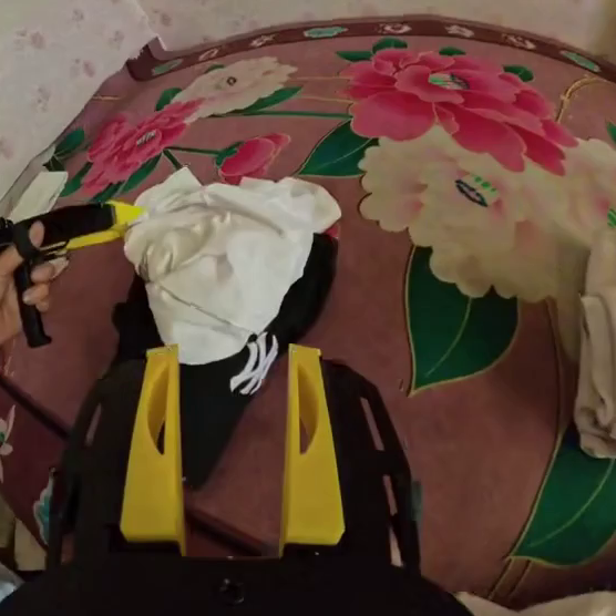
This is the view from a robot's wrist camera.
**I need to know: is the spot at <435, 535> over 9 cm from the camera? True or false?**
True.

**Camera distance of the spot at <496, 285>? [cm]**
That's 25.3 cm.

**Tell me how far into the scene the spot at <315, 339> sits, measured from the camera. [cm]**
It's 25.4 cm away.

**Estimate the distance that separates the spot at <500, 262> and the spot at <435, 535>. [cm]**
About 22.8 cm.

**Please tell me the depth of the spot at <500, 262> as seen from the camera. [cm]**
Around 26.4 cm.

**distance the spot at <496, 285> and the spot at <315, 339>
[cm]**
The distance is about 16.7 cm.

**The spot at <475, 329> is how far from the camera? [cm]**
About 23.7 cm.

